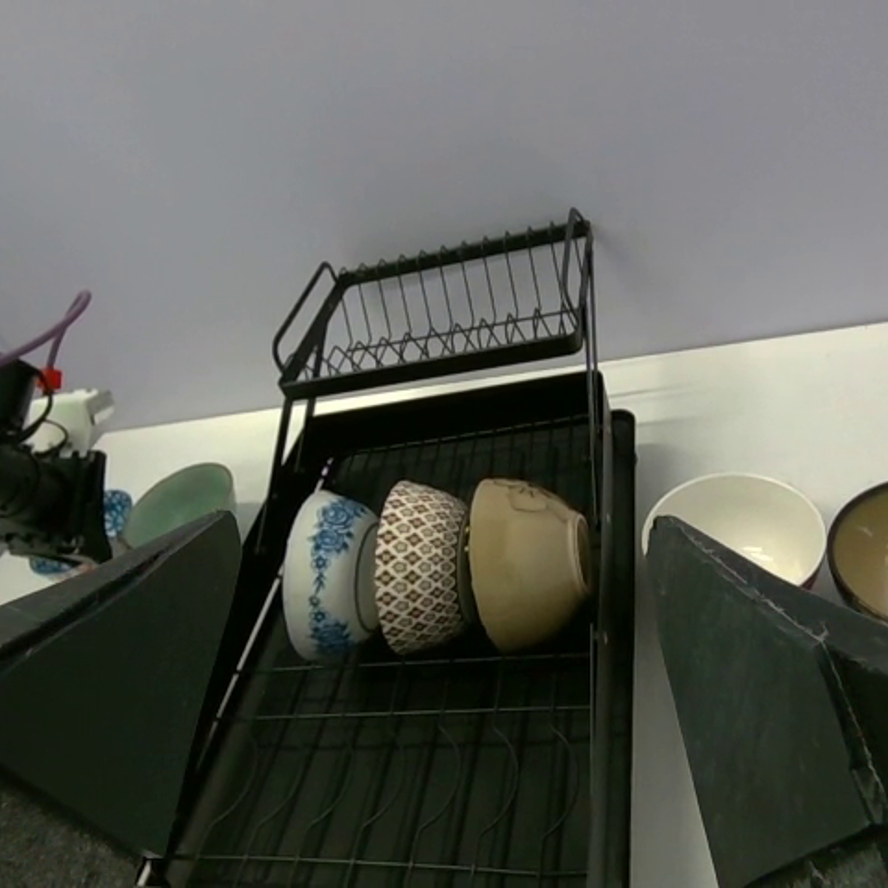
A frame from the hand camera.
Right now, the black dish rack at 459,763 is 14 in from the gripper tips.
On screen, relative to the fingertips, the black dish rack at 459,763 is lower.
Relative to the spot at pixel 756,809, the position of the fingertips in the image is higher.
